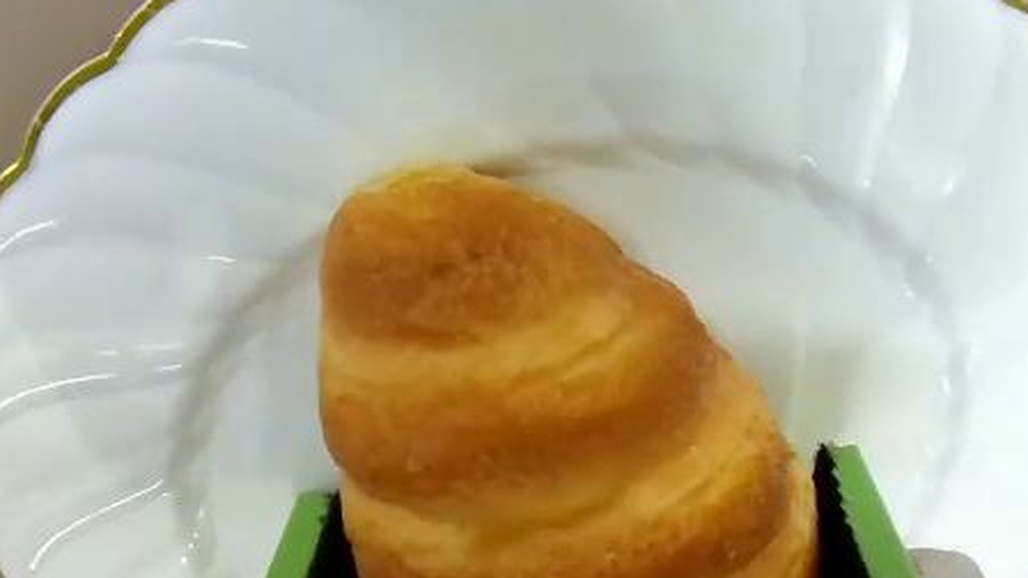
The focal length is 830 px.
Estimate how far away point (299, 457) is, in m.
0.131
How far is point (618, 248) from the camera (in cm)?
10.6
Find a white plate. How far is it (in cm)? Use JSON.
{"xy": [925, 159], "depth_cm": 10.8}
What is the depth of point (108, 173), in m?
0.099
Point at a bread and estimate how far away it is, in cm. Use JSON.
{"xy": [556, 556], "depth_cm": 9.4}
